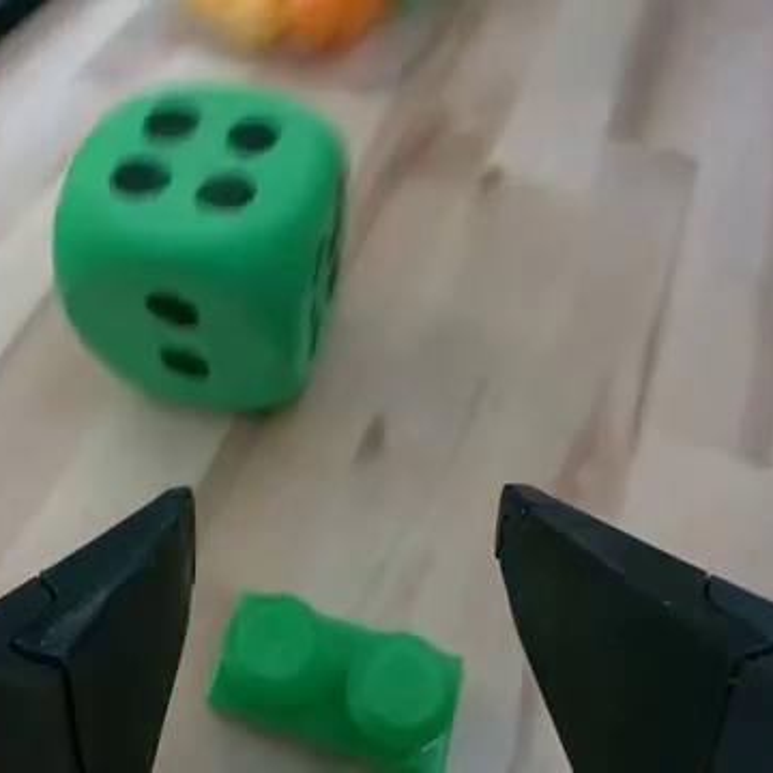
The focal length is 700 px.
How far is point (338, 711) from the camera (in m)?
0.17
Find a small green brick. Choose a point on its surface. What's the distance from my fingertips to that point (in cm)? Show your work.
Where the fingertips would meet: at (352, 514), depth ≈ 11.0 cm
Small green brick: at (336, 671), depth ≈ 17.2 cm
Forward = object depth - fingertip depth = 17.2 - 11.0 = 6.2 cm
Right of the fingertips ≈ 0.2 cm
Down from the fingertips ≈ 5.0 cm
Straight-line distance = √(forward² + right² + down²) = √(6.2² + 0.2² + 5.0²) = 8.0 cm
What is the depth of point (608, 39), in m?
0.37
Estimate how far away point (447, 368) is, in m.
0.26
